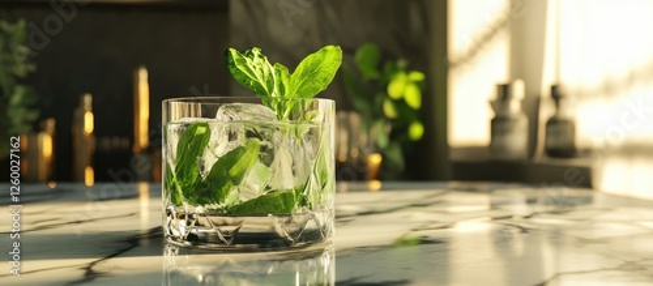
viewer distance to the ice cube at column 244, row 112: 24.0 in
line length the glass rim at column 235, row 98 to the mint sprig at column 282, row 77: 1.3 in
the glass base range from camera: 23.8 in
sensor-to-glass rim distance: 24.6 in
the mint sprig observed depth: 25.4 in
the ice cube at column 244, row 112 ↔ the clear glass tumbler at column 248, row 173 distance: 1.3 in
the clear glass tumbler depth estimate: 23.5 in
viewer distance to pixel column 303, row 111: 24.4 in
